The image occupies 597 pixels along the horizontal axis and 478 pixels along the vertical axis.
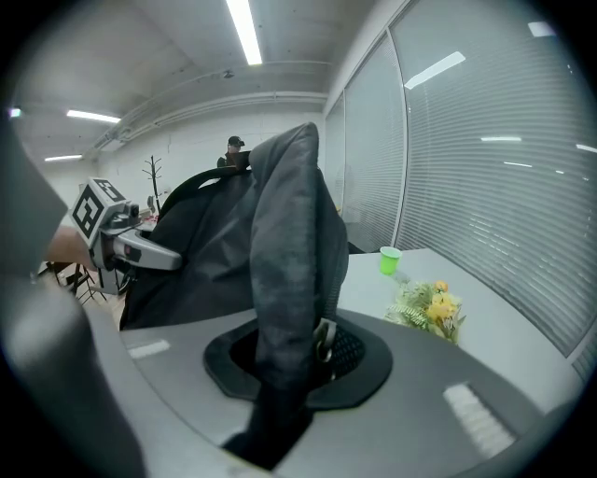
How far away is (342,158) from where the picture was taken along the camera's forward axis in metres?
1.77

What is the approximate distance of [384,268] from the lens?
1.411ft

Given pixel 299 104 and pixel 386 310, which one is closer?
pixel 386 310

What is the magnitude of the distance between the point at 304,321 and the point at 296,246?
0.141 ft

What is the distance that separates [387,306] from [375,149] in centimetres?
124.5

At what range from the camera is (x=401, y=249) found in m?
0.84

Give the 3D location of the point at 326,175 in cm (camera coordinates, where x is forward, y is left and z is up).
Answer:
(261.0, -49.0, 116.5)

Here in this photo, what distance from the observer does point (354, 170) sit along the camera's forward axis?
1.50m

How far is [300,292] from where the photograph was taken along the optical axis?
0.241 ft

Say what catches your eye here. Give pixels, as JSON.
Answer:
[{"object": "metal buckle", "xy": [324, 339]}]

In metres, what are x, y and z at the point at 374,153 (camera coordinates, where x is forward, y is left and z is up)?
(1.055, -0.637, 0.719)

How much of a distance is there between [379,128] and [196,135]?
3.69 m

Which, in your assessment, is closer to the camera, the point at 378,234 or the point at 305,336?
the point at 305,336

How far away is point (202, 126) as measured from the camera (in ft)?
7.67

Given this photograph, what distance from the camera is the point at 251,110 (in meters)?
2.34

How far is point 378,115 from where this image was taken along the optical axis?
885 mm

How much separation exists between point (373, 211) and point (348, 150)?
3.099ft

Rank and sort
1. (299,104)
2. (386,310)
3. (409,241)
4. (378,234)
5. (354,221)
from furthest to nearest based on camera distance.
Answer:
(299,104) → (354,221) → (378,234) → (409,241) → (386,310)
